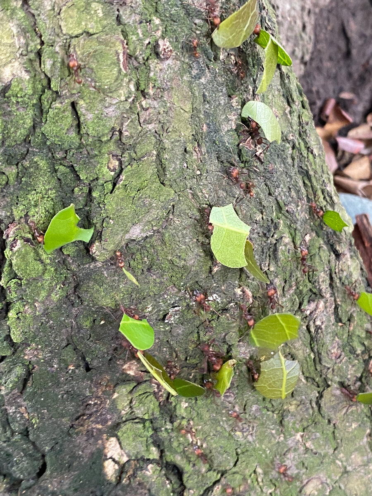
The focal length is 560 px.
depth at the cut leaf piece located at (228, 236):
0.16 m.
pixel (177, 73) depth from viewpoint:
0.15 m.
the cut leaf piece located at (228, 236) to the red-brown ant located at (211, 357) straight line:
0.04 m.
